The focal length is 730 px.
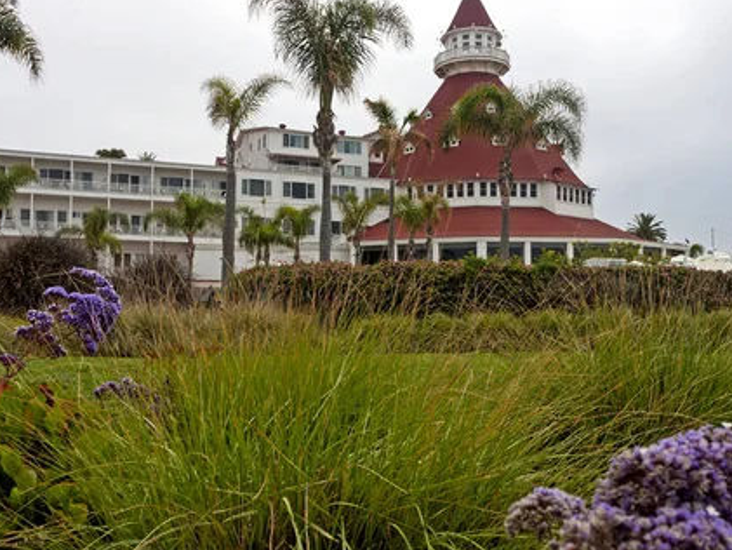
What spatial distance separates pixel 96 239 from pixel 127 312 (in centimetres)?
4046

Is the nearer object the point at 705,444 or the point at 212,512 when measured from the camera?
the point at 705,444

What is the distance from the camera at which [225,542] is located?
214 centimetres

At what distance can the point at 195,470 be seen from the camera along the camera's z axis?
224 cm

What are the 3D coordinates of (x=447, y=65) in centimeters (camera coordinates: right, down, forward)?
(660, -1694, 5859)

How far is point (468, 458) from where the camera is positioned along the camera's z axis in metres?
2.44

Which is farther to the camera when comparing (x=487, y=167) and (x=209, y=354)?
(x=487, y=167)

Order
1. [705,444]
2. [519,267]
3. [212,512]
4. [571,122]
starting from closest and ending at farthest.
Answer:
[705,444]
[212,512]
[519,267]
[571,122]

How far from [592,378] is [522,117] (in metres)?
28.3

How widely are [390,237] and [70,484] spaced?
39744 mm

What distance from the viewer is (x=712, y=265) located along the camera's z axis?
2425cm

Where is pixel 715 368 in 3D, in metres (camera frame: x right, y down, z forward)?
(2.09, 0.56, 4.40)

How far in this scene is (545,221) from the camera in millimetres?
50725

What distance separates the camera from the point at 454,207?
172 feet

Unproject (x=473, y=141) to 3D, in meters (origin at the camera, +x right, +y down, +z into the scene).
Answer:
(8.16, -10.09, 55.07)

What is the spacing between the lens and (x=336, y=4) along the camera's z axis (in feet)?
79.9

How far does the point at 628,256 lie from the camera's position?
30.3 meters

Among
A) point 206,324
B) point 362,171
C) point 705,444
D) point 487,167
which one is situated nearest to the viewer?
point 705,444

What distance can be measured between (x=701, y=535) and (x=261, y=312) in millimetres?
3479

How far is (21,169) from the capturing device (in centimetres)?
4120

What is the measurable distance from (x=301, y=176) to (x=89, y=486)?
57.8 metres

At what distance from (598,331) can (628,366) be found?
3.25 feet

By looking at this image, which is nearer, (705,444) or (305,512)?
(705,444)
